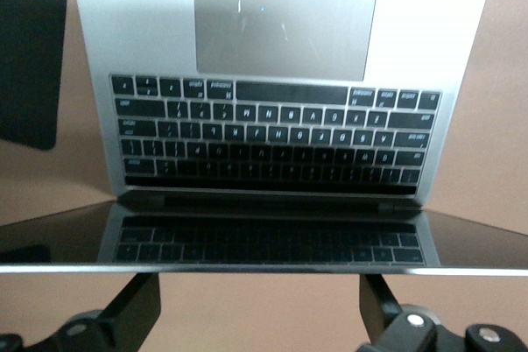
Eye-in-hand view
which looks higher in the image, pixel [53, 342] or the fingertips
the fingertips
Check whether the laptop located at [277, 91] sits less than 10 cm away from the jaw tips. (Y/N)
N
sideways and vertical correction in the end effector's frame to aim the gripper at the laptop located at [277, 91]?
right: 0.5 cm / up: 9.6 cm
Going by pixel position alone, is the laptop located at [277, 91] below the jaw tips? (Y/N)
N
